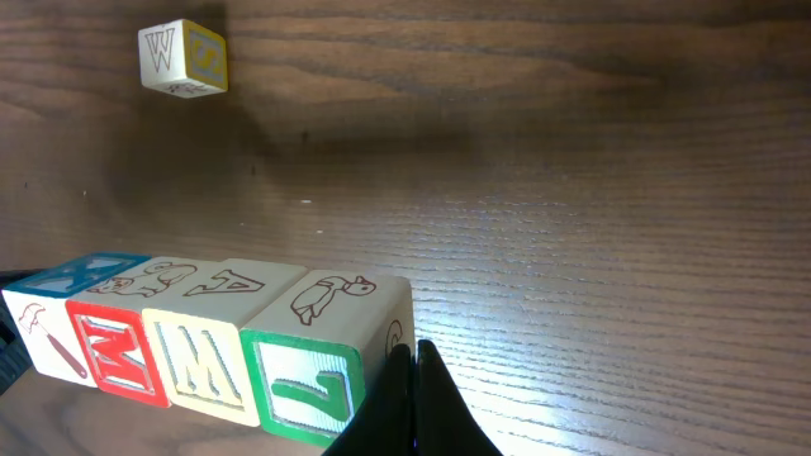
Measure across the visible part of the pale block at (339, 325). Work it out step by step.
True size: about 4.4 cm
Edge pixels: (260, 416), (383, 276)
Size in pixels = sqrt((383 - 260)^2 + (416 - 276)^2) = 186 px
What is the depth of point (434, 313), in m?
0.200
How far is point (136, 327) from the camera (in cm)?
10.2
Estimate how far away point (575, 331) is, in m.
0.180
